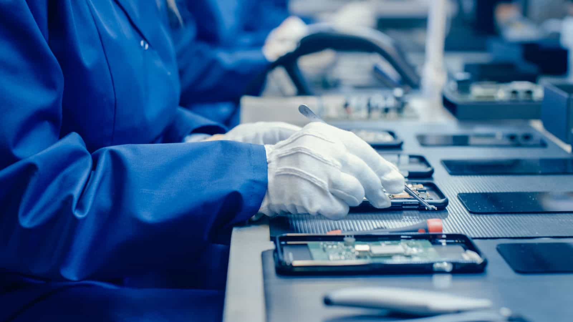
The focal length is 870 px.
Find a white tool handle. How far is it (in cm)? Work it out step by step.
Location: (404, 300)
Edge pixels: (324, 297), (490, 306)
Apparent size = √((490 - 324)² + (306 - 297)²) = 166 px
True size ≈ 11.0 cm
Depth = focal length · true size / apparent size = 870 · 11.0 / 166 = 57.7 cm
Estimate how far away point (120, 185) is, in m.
0.701
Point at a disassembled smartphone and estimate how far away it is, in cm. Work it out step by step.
Location: (376, 254)
Edge pixels: (274, 254), (484, 257)
Apparent size = √((484 - 274)² + (257 - 254)²) = 210 px
True size ≈ 15.4 cm
Depth = focal length · true size / apparent size = 870 · 15.4 / 210 = 63.8 cm
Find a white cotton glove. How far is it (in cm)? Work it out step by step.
Location: (326, 174)
Edge pixels: (268, 174), (401, 175)
Apparent size = √((401 - 268)² + (175 - 174)²) = 133 px
True size ≈ 10.8 cm
Depth = focal length · true size / apparent size = 870 · 10.8 / 133 = 70.6 cm
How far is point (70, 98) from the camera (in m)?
0.768
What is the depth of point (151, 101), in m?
0.901
